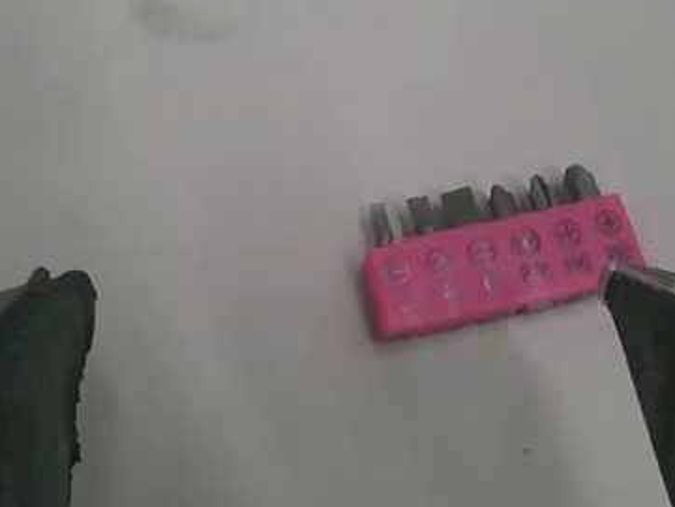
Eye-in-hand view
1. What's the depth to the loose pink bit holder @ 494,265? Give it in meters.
0.137 m
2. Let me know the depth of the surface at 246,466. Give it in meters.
0.126 m
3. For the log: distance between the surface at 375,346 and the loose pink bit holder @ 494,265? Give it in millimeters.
26 mm
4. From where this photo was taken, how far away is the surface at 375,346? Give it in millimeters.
138 mm
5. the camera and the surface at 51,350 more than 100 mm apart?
No
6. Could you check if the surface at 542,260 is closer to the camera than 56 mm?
No
